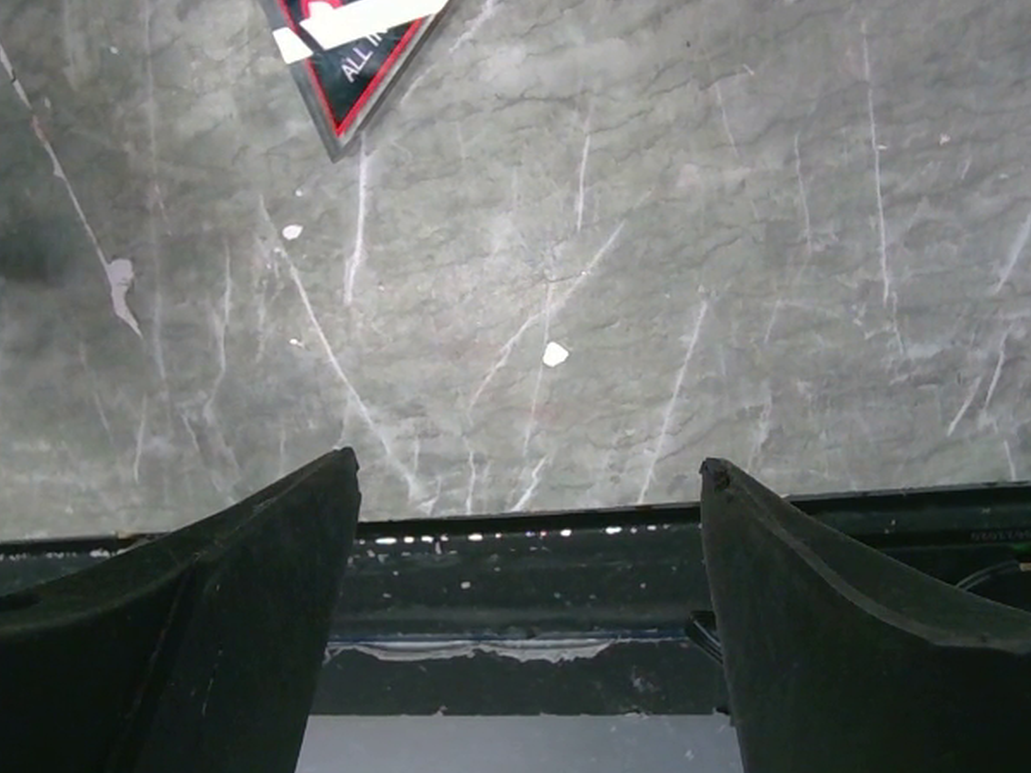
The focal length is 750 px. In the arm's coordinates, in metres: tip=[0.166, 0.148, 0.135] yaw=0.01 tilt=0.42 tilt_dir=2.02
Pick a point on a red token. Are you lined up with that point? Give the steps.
Red token: at (351, 35)
Spot straight below the gripper: (607, 259)
Offset right in the picture ≈ -0.079 m
Offset up in the picture ≈ 0.072 m
Picture right, in the arm's axes = (cos(yaw), sin(yaw)) = (cos(0.01), sin(0.01)) = (1.000, 0.010)
Picture up, in the arm's axes = (-sin(yaw), cos(yaw)) = (-0.010, 1.000)
Move = offset right × picture right + offset up × picture up = -0.079 × (1.000, 0.010) + 0.072 × (-0.010, 1.000) = (-0.080, 0.071) m
New position = tip + move = (0.166, 0.148) + (-0.080, 0.071) = (0.086, 0.219) m
Length of the move = √((-0.080)² + 0.071²) = 0.107 m
Lined up (within 0.02 m)? 0.107 ≥ 0.02, so no
